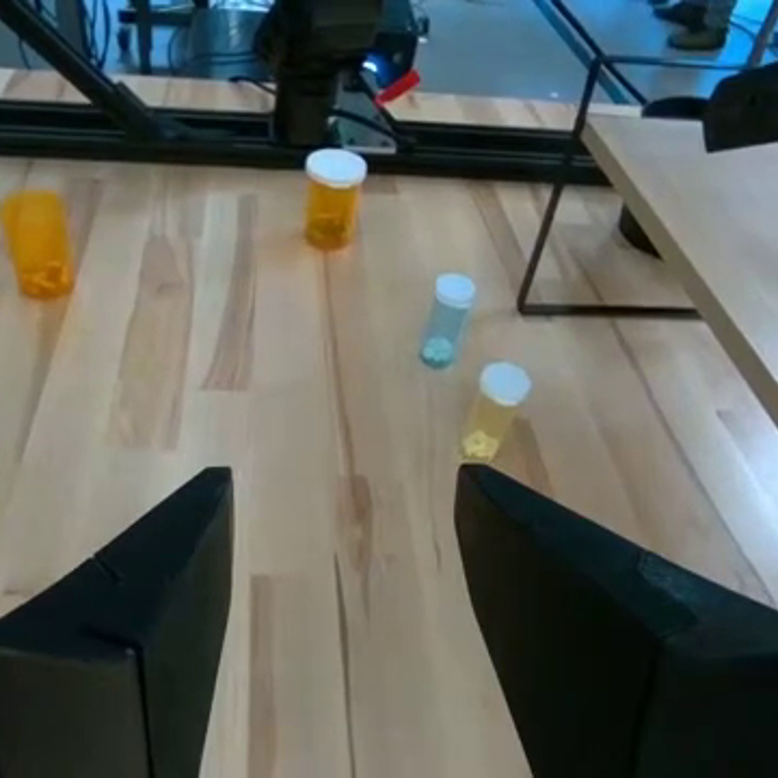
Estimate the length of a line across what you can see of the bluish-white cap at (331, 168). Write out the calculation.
Physical size ~ 4.6 cm
Edges: (305, 168), (366, 168)
Apparent size = 366 - 305 = 61 px
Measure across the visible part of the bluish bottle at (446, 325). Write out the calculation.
Physical size ~ 6.6 cm
Edges: (436, 369), (459, 274)
Apparent size = sqrt((459 - 436)**2 + (369 - 274)**2) = 98 px
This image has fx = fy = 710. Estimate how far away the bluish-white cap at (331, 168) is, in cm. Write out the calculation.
Depth = focal length * physical size / apparent size = 710 * 4.6 / 61 = 53.5 cm
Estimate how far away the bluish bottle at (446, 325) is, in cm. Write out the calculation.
Depth = focal length * physical size / apparent size = 710 * 6.6 / 98 = 47.8 cm
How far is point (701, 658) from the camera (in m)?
0.06
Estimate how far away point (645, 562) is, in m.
0.07
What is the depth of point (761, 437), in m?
0.45
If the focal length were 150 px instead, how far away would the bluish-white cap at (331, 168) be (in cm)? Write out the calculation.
Depth = focal length * physical size / apparent size = 150 * 4.6 / 61 = 11.3 cm
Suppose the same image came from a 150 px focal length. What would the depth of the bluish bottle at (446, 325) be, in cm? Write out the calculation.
Depth = focal length * physical size / apparent size = 150 * 6.6 / 98 = 10.1 cm
